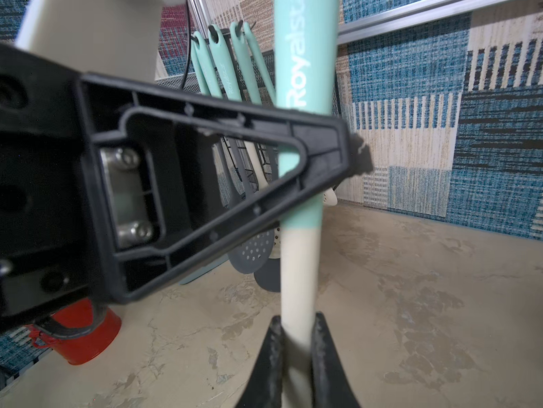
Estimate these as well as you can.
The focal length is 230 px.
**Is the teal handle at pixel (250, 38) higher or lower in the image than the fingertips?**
higher

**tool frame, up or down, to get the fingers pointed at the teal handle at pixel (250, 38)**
up

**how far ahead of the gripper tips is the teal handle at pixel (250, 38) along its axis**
305 millimeters

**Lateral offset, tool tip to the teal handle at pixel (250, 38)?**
64 millimeters to the left

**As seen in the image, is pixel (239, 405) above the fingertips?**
no

